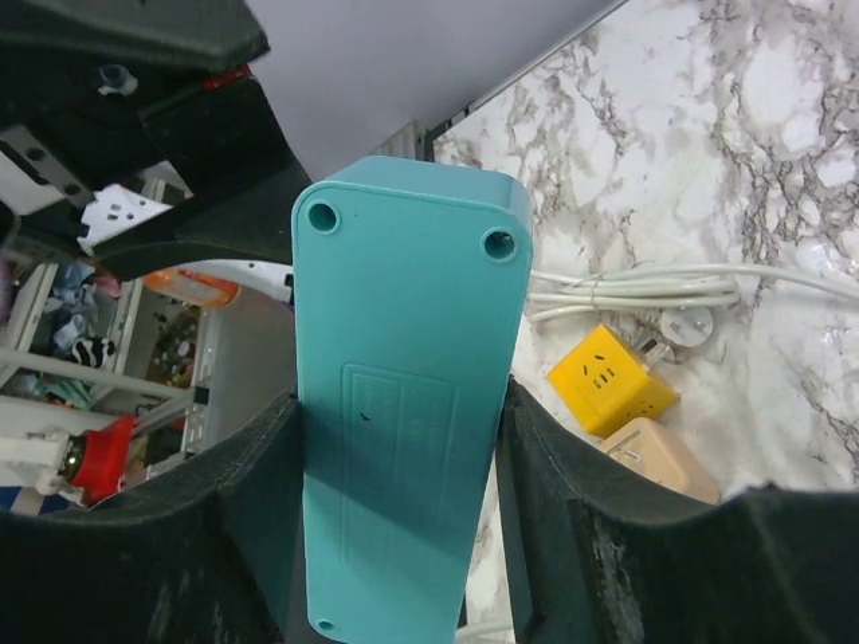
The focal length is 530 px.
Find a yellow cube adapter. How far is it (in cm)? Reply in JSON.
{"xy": [604, 383], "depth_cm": 36.8}
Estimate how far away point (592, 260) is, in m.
0.476
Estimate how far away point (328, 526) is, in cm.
14.4
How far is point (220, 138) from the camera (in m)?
0.227
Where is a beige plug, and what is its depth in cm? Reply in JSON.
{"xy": [642, 446], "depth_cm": 33.7}
